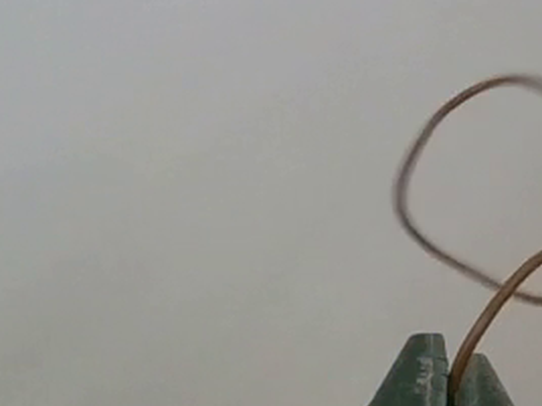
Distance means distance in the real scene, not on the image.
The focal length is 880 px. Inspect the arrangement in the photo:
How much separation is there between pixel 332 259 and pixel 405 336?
0.171ft

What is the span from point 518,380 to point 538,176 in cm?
9.4

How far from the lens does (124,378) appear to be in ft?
0.840

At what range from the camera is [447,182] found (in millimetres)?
332

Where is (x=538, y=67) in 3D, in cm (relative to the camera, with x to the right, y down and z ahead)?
(11.3, -5.8, 35.9)

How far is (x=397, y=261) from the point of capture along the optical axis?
32.0cm

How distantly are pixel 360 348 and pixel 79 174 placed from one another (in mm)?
124

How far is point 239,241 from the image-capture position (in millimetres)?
275

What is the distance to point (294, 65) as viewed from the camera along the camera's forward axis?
0.278 meters

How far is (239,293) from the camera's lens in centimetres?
27.7

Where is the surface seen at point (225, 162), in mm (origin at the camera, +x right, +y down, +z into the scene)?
(-12, -12, 267)

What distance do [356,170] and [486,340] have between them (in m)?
0.113

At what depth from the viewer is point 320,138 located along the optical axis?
0.288 meters

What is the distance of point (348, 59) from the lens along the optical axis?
291 mm

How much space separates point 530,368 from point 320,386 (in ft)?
0.435

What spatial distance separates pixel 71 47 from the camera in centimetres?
23.4

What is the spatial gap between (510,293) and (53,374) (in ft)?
0.642

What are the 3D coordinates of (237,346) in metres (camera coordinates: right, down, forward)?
(-0.009, 0.045, 0.279)
